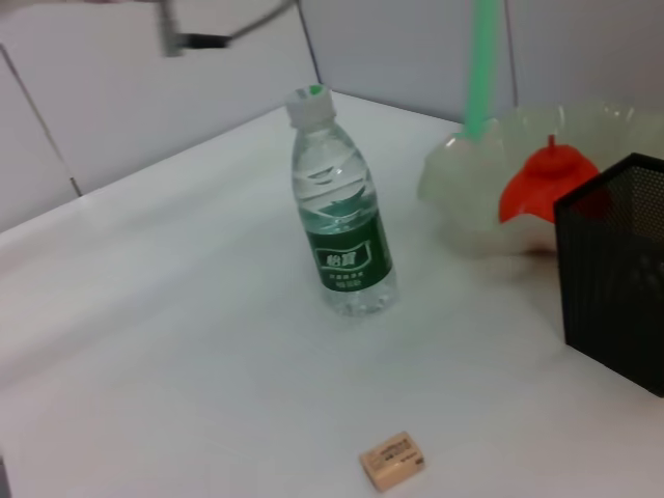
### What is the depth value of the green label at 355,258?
Close to 466 mm.

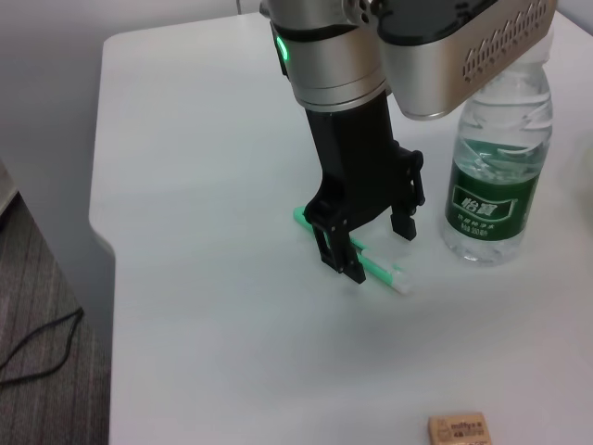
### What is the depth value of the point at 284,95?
Close to 640 mm.

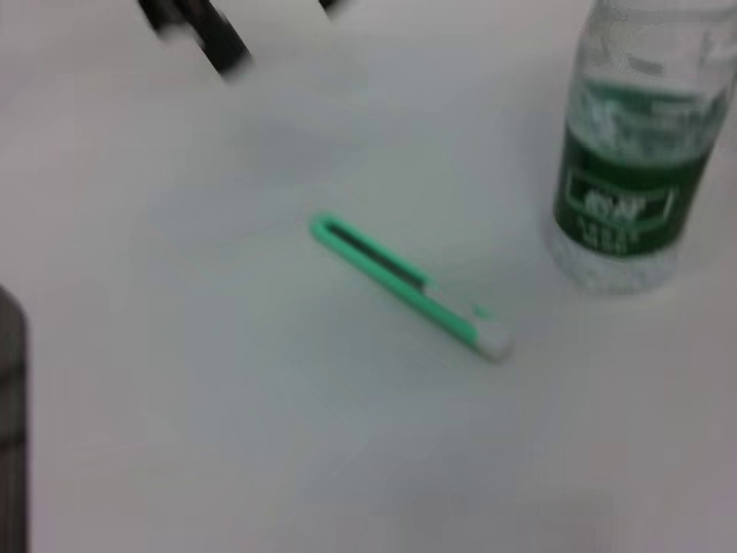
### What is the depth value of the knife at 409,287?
Close to 338 mm.

